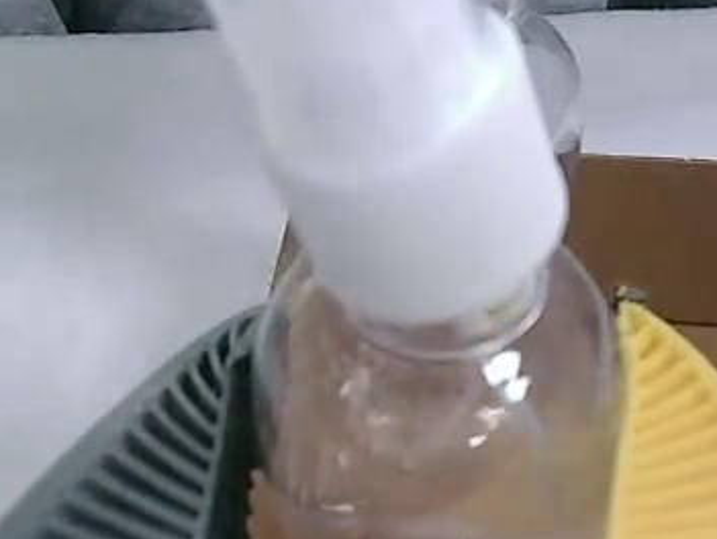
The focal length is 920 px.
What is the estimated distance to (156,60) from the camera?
0.30 m

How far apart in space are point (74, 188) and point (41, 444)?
8.2 centimetres

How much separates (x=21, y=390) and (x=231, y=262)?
0.187ft

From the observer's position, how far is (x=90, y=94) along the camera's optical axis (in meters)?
0.28

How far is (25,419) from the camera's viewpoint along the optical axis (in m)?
0.20

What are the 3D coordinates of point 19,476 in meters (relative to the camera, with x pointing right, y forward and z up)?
(-0.068, 0.192, -0.041)

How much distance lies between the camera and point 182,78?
291 mm

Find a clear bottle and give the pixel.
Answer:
(421, 374)

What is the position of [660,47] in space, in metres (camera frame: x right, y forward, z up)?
(0.103, 0.304, 0.075)

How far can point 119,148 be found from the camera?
0.872 feet

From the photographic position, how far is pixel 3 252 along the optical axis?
0.24 m

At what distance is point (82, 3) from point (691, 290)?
20.7 cm

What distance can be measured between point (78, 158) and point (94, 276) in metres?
0.05

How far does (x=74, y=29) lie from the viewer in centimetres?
30.6

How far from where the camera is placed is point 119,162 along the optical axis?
262mm
